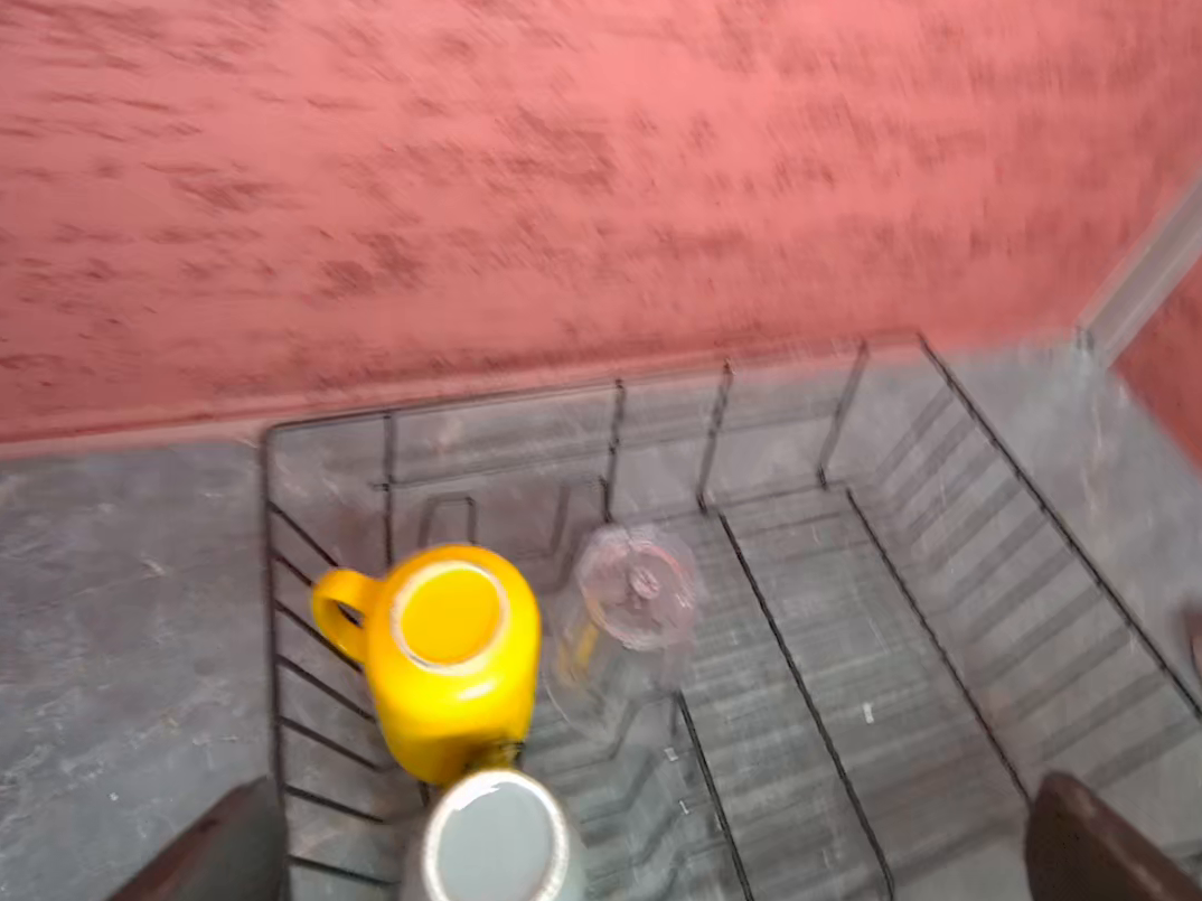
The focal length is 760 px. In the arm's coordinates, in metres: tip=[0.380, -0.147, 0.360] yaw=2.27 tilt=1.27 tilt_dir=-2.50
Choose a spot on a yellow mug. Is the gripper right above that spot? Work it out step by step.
Yellow mug: pixel (450, 653)
Spot straight below the gripper: below the picture
Error right in the picture ≈ -0.046 m
Error up in the picture ≈ 0.127 m
Picture right, in the arm's axes = (cos(yaw), sin(yaw)) = (cos(2.27), sin(2.27)) = (-0.644, 0.765)
Picture up, in the arm's axes = (-sin(yaw), cos(yaw)) = (-0.765, -0.644)
Move = error right * picture right + error up * picture up = -0.046 * (-0.644, 0.765) + 0.127 * (-0.765, -0.644) = (-0.068, -0.117) m
Goal = tip + move = (0.380, -0.147) + (-0.068, -0.117) = (0.312, -0.264) m
Length of the move = sqrt((-0.068)^2 + (-0.117)^2) = 0.135 m
Lined up (within 0.02 m)? 0.135 >= 0.02, so no
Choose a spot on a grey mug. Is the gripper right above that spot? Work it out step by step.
Grey mug: pixel (500, 884)
Spot straight below the gripper: below the picture
Error right in the picture ≈ -0.012 m
Error up in the picture ≈ 0.046 m
Picture right, in the arm's axes = (cos(yaw), sin(yaw)) = (cos(2.27), sin(2.27)) = (-0.644, 0.765)
Picture up, in the arm's axes = (-sin(yaw), cos(yaw)) = (-0.765, -0.644)
Move = error right * picture right + error up * picture up = -0.012 * (-0.644, 0.765) + 0.046 * (-0.765, -0.644) = (-0.027, -0.039) m
Goal = tip + move = (0.380, -0.147) + (-0.027, -0.039) = (0.353, -0.186) m
Length of the move = sqrt((-0.027)^2 + (-0.039)^2) = 0.047 m
Lined up (within 0.02 m)? 0.047 >= 0.02, so no
